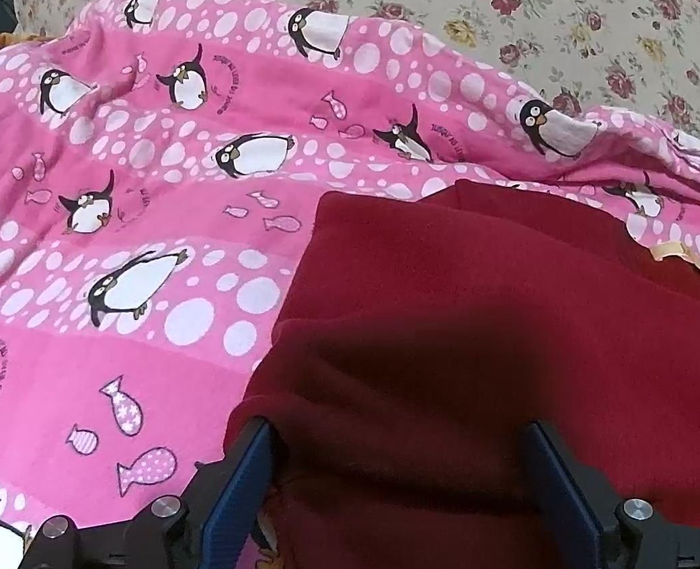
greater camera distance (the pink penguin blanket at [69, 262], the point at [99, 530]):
pink penguin blanket at [69, 262]
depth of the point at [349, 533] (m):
0.10
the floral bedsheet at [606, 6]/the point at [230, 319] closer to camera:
point at [230, 319]
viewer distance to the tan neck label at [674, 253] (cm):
21
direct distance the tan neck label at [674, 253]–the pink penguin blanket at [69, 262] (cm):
37
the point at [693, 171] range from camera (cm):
23
